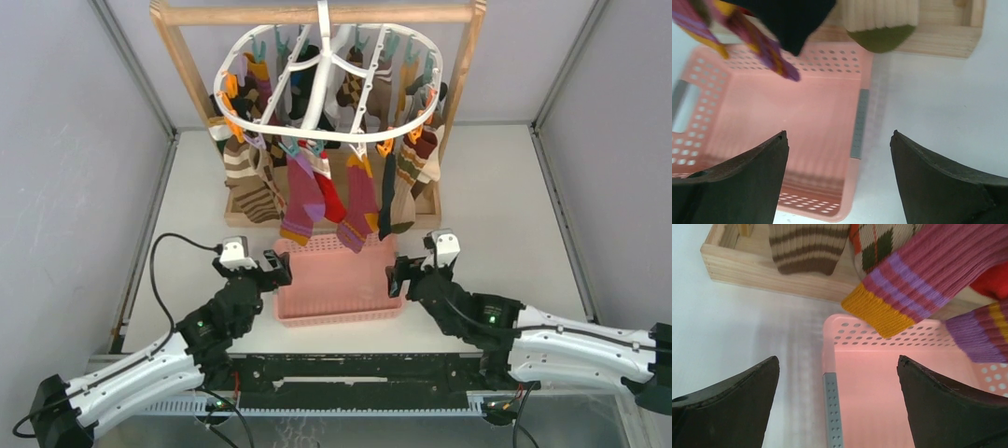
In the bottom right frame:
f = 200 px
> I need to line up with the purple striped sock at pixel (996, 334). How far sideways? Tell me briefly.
Should be 16.8 cm right.
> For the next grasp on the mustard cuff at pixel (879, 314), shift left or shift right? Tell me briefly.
My answer: right.
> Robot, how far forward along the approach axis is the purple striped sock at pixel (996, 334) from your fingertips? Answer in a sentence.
That'd be 5.5 cm.
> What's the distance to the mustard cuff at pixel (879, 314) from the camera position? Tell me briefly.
Around 21.0 cm.
